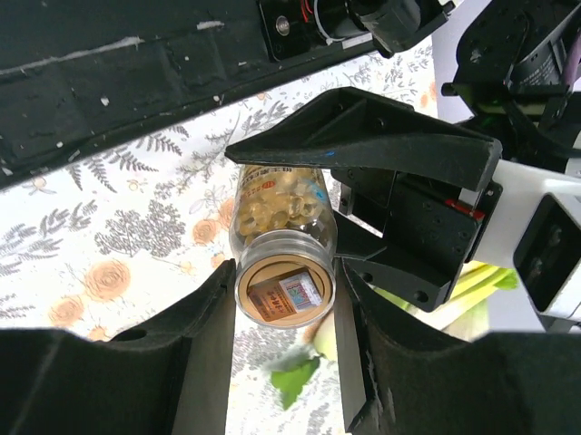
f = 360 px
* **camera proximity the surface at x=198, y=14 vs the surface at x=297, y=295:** surface at x=297, y=295
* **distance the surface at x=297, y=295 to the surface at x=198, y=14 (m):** 0.32
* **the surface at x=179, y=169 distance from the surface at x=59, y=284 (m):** 0.15
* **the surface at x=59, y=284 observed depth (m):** 0.31
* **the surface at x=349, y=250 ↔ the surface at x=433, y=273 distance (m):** 0.05
